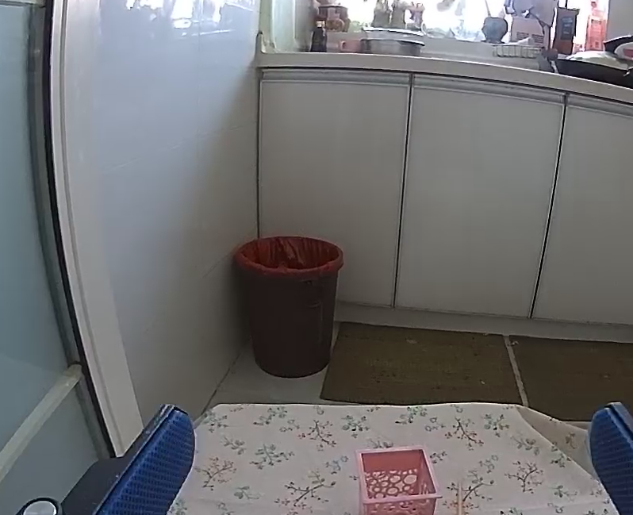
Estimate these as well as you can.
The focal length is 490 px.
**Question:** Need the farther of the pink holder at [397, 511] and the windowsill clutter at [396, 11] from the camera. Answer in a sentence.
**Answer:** The windowsill clutter is farther.

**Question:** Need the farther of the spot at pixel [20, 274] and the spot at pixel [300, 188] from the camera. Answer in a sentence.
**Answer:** The spot at pixel [300, 188] is farther.

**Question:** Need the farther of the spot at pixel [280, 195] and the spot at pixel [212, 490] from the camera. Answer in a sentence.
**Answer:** The spot at pixel [280, 195] is farther.

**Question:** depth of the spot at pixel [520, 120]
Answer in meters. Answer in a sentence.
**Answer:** The camera is 1.13 meters from the spot at pixel [520, 120].

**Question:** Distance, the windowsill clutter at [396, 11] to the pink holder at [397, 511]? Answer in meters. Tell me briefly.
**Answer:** ~1.67 meters

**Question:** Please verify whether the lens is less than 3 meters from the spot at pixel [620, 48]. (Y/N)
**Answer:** Y

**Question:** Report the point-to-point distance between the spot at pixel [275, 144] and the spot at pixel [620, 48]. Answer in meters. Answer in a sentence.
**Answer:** It's about 1.12 meters.

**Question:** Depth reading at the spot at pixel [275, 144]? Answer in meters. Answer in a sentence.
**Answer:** It's 1.29 meters away.

